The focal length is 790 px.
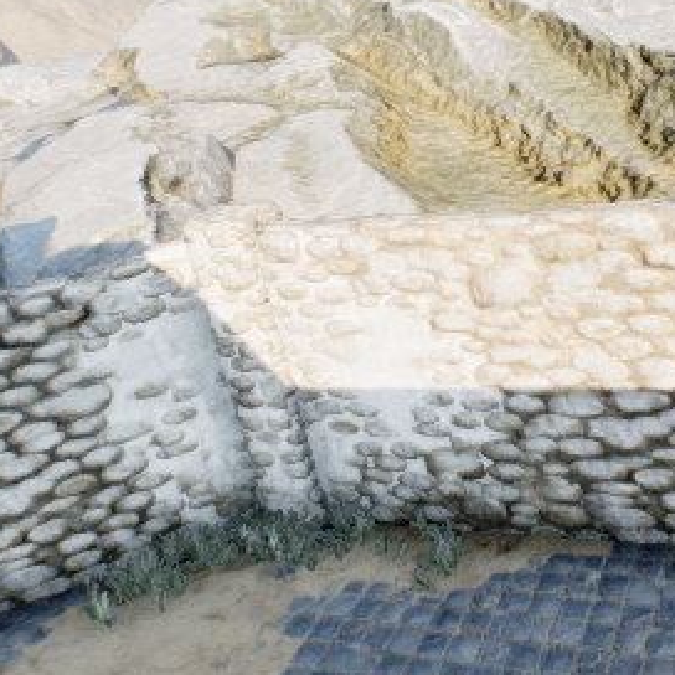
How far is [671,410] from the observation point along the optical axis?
6123 millimetres

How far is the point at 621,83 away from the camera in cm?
948

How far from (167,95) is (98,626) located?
9632 millimetres

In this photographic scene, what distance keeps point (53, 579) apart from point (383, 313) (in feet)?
13.9

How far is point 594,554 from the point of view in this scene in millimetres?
6864

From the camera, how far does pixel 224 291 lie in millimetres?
7716

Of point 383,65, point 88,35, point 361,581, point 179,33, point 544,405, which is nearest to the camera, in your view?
point 544,405

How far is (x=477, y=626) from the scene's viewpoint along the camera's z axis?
21.6ft

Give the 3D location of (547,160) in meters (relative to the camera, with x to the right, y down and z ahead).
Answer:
(2.73, -2.31, 9.85)

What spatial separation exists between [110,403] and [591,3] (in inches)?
314

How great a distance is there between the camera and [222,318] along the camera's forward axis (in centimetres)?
788

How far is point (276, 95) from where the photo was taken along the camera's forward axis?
1272cm

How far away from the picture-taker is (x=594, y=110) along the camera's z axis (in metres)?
9.63

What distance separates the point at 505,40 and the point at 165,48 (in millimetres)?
8214

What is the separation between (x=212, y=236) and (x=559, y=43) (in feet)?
19.9

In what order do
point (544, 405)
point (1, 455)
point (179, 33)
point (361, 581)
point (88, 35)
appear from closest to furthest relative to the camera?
1. point (544, 405)
2. point (361, 581)
3. point (1, 455)
4. point (179, 33)
5. point (88, 35)

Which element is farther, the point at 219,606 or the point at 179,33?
the point at 179,33

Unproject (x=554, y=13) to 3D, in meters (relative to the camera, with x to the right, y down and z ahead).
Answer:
(3.09, -4.66, 10.53)

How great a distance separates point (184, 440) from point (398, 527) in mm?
2257

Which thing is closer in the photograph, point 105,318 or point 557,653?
point 557,653

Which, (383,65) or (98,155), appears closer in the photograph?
(98,155)

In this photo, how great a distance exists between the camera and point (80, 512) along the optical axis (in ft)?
28.2

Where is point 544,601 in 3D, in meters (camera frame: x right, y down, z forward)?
(1.70, 2.08, 6.58)
